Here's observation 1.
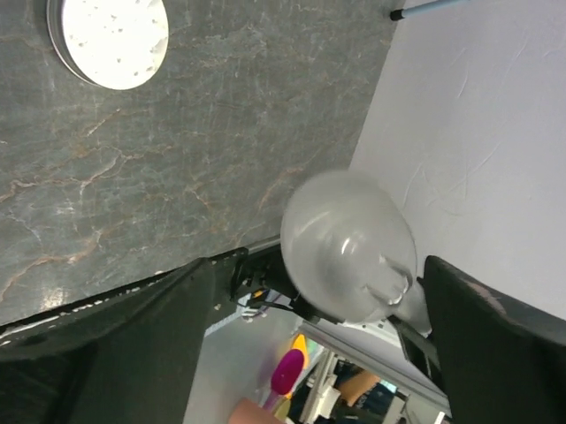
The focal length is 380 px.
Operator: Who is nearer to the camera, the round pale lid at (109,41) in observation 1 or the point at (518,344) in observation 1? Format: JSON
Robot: {"answer": "point at (518,344) in observation 1"}
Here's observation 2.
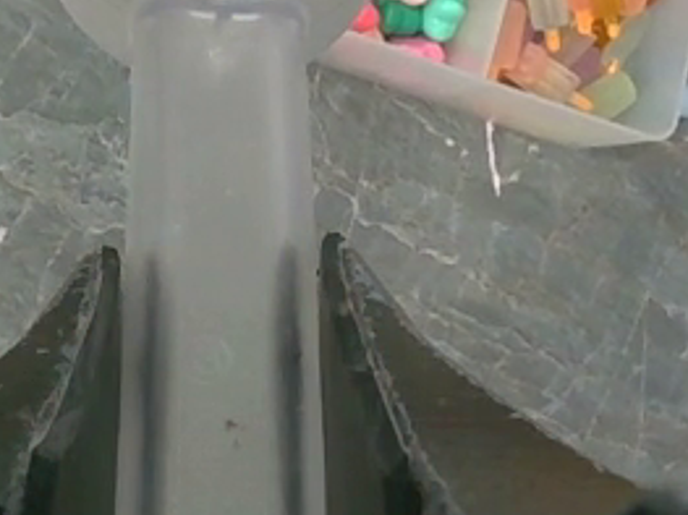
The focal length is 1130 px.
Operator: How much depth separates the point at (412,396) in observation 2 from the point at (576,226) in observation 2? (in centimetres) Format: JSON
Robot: {"answer_cm": 35.5}
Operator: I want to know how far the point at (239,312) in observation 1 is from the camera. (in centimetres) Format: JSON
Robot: {"answer_cm": 63.2}
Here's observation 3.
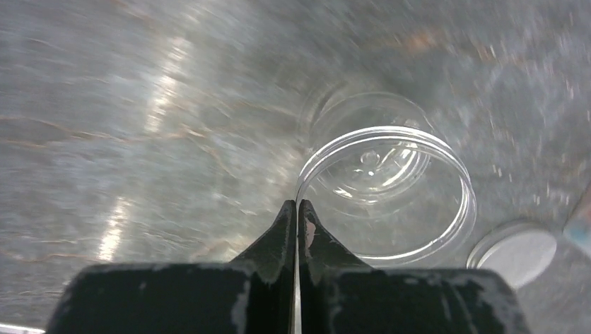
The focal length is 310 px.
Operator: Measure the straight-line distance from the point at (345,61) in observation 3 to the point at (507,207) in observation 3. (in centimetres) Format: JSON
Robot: {"answer_cm": 20.4}
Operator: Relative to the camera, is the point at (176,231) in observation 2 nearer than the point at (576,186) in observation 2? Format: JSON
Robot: {"answer": true}
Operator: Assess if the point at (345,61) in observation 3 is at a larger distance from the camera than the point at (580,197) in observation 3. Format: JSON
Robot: {"answer": false}
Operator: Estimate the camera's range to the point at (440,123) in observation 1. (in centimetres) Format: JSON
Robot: {"answer_cm": 76.8}
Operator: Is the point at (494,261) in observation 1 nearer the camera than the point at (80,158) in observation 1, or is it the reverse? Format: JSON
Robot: {"answer": "point at (80,158) in observation 1"}
